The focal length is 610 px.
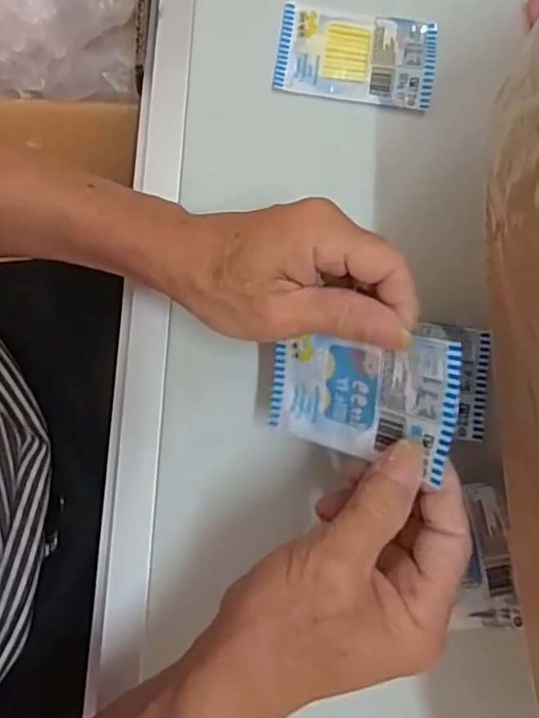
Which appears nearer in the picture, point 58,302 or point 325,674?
point 325,674

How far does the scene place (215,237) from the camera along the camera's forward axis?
29.4 centimetres

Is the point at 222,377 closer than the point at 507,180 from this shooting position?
No

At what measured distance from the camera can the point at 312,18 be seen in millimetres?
382

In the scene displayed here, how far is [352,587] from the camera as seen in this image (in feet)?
0.851

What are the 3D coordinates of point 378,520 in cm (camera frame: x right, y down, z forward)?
(4.7, 6.5, 27.1)

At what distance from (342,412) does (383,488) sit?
0.052 meters

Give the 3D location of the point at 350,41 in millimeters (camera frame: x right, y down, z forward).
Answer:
(55, -216, 381)

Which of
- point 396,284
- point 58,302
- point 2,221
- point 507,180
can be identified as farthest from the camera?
point 58,302

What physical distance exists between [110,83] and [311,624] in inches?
21.45

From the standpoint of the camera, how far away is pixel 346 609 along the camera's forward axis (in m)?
0.257

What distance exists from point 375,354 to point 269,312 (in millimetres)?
59

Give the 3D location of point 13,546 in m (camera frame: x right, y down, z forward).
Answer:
(-0.145, 0.102, 0.374)

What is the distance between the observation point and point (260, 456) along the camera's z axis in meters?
0.382

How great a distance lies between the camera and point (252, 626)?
0.858 ft

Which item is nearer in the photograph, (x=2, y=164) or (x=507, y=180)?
(x=507, y=180)

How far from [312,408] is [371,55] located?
0.239 meters

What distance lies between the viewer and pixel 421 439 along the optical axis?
0.942 ft

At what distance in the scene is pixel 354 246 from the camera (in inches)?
10.72

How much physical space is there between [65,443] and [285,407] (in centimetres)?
21.6

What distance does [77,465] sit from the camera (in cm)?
46.3

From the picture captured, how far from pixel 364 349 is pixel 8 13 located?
500 mm

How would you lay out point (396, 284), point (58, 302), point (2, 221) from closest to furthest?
1. point (396, 284)
2. point (2, 221)
3. point (58, 302)
